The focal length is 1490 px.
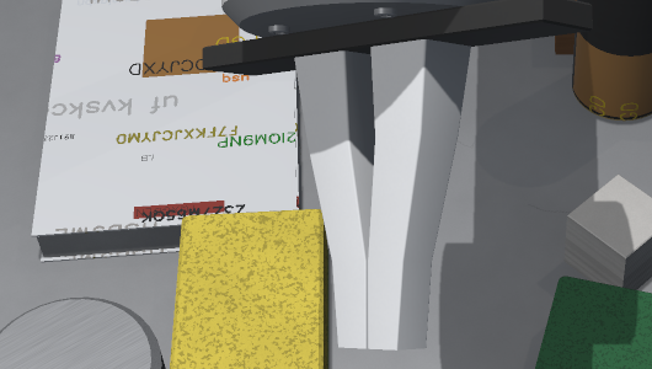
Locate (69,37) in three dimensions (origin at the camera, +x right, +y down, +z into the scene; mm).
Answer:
(-142, -82, 835)

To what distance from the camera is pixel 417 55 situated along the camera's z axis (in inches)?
12.94

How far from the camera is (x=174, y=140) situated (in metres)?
0.778

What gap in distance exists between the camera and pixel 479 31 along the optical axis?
31.6cm

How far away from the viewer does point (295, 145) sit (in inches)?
30.32

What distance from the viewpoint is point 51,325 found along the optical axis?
0.690 m

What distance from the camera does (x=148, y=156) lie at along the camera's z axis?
2.532 ft

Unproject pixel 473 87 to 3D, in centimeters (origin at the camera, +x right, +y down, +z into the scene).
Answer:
(8.1, -5.3, 81.6)

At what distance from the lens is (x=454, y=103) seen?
33.6 centimetres

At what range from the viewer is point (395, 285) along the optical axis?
0.335 metres

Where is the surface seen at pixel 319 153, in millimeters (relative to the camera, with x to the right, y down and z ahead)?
(-2, -7, 352)

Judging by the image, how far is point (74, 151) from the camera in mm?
778
